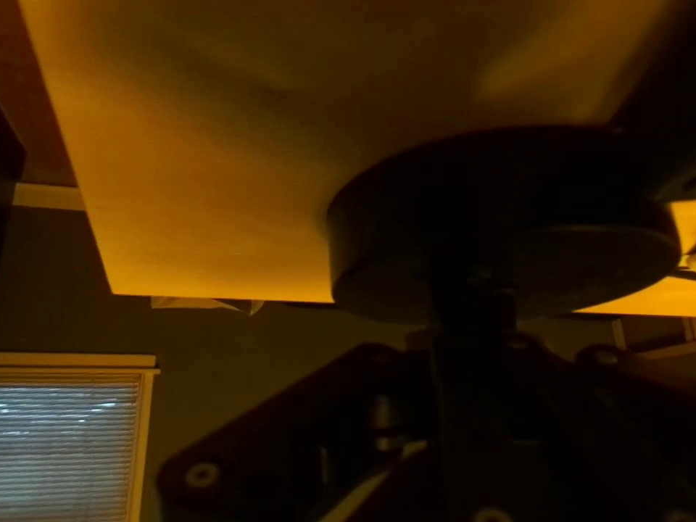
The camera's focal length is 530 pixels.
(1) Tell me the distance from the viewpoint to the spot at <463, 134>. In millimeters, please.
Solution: 142 millimeters.
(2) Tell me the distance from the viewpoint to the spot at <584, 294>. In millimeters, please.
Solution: 195 millimeters.
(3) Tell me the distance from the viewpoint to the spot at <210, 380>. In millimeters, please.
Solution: 2214 millimeters.
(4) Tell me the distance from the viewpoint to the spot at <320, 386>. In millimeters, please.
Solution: 109 millimeters.
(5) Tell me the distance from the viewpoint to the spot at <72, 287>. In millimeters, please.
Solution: 2171 millimeters.
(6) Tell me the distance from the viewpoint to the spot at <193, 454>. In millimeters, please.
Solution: 90 millimeters.
